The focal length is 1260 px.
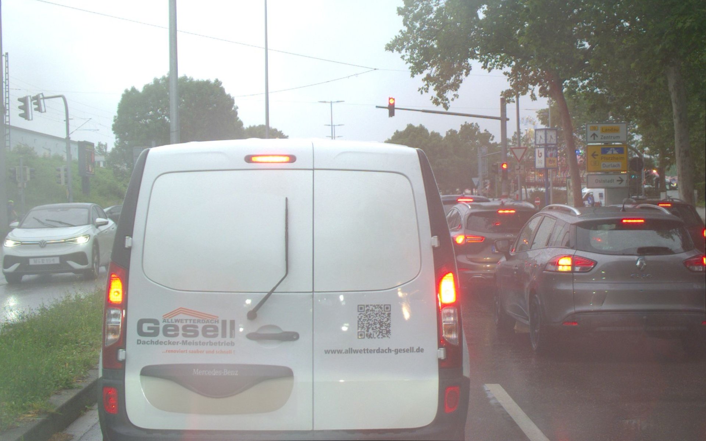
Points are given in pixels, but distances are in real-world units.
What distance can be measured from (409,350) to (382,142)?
93 centimetres

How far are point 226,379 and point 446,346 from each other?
988 mm

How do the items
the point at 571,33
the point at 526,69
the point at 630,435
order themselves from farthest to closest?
the point at 526,69
the point at 571,33
the point at 630,435

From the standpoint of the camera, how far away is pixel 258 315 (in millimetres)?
5606

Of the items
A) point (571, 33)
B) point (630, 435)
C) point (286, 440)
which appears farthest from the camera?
point (571, 33)

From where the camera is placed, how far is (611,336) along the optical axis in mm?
11624

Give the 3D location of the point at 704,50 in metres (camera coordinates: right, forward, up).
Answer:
(9.20, 32.76, 4.29)

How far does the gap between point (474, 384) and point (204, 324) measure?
4.05ft

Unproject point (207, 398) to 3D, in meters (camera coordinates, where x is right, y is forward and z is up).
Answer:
(-0.63, 5.56, -0.80)

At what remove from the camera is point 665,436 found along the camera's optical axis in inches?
450

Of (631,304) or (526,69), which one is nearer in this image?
(631,304)

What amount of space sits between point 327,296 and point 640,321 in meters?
6.45

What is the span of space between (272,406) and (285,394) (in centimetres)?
8

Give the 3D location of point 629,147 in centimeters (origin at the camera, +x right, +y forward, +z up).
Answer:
(965, 4358, 235)

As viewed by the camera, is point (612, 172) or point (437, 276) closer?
point (437, 276)

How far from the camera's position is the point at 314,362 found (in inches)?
219

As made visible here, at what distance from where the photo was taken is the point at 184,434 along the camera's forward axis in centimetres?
558

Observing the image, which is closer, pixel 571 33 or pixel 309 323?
pixel 309 323

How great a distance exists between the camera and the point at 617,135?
4355 cm

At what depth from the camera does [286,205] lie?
5621mm

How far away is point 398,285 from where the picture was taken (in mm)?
5633

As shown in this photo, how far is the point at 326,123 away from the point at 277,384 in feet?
3.86

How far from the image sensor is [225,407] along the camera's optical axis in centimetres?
556
